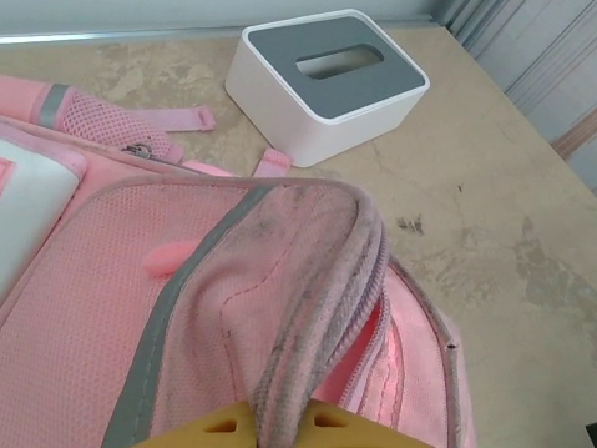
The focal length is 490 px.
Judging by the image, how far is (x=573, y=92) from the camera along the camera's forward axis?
705mm

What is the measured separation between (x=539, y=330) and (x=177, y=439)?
0.466m

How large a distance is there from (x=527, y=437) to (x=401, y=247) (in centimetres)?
18.3

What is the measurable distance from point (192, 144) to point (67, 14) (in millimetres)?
210

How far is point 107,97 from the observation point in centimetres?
41.0

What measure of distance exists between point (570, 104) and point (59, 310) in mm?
738

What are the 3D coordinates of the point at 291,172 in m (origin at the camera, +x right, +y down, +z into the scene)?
(-0.007, -0.046, 0.450)

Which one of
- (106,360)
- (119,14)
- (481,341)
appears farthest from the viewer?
(119,14)

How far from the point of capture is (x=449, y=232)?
0.492 meters

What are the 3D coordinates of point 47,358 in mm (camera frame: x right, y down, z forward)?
(-93, 50, 172)

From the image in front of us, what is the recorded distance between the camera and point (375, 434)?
7.4 cm

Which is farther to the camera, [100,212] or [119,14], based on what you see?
[119,14]

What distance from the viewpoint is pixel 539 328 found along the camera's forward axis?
46.6 centimetres

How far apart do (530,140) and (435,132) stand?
168 mm

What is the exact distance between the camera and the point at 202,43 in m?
0.503

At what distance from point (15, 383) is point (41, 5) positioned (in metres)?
0.425

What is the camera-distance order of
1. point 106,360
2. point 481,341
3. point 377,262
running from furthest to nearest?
point 481,341
point 106,360
point 377,262

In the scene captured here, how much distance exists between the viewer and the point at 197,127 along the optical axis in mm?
432

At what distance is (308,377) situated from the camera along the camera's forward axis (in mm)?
75

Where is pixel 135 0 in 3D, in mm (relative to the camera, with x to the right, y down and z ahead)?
(-174, -236, 516)

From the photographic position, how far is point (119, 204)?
8.37 inches

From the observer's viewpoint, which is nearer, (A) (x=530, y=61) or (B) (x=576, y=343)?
(B) (x=576, y=343)

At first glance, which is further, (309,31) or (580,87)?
(580,87)
